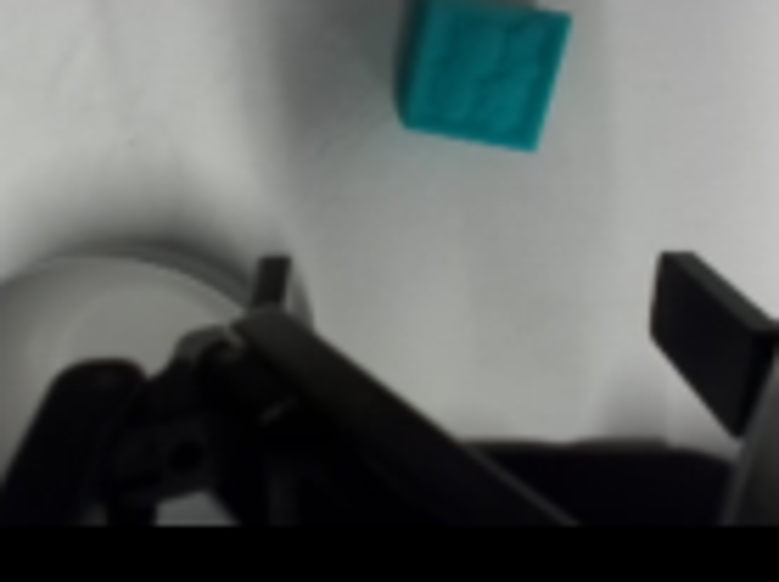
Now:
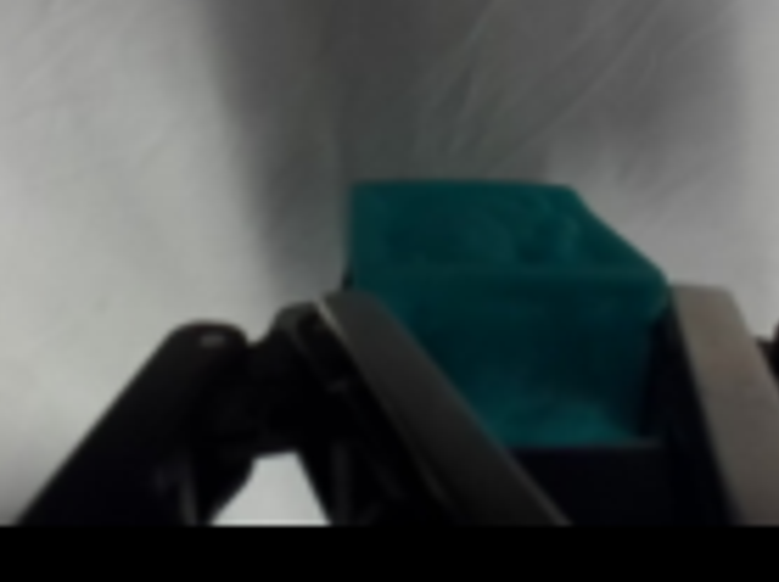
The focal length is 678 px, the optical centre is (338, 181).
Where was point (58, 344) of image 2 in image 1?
[187, 104]
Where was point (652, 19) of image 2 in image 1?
out of view
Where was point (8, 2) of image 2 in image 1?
out of view
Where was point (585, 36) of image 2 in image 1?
out of view
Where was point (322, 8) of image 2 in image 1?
out of view
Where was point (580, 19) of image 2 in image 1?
out of view
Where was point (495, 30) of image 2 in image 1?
out of view
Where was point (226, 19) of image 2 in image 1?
out of view
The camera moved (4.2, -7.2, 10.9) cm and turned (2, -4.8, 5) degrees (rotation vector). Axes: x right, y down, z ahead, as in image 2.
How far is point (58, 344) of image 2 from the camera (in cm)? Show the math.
Same point in image 1: (187, 104)
Lens distortion: small
Without the rotation = (187, 104) rotated by (-2, 4.8, -5) degrees = (241, 140)
Parallax in y = 140 - 344 = -204 px
Pixels from centre = 140 - 181 = -41 px
Depth = (focal length · move down - pixels from centre · move ahead) / parallax = (678 · (-7.2) - (-41) · 10.9) / (-204) = (-4881.6 - (-446.9)) / (-204) = -4434.7 / (-204) = 21.7 cm
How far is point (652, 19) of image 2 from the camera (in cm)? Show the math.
Same point in image 1: out of view, so can't triangulate
Depth by eye ≈ 18.1 cm
